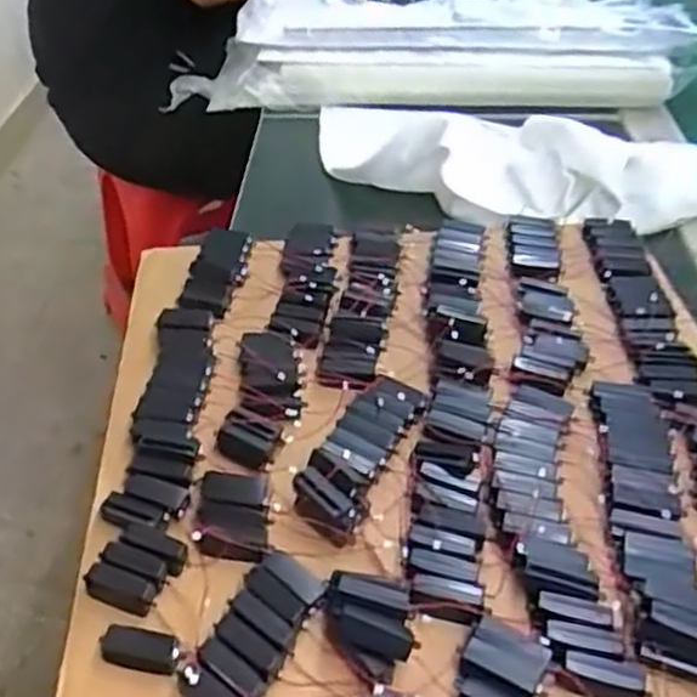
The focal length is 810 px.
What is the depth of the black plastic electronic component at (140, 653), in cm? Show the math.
Edges: (99, 639), (181, 655)
Actual size ≈ 3.1 cm
Size in the image = √((181 - 99)² + (655 - 639)²) = 84 px
Depth = focal length × actual size / size in the image = 810 × 3.1 / 84 = 29.9 cm
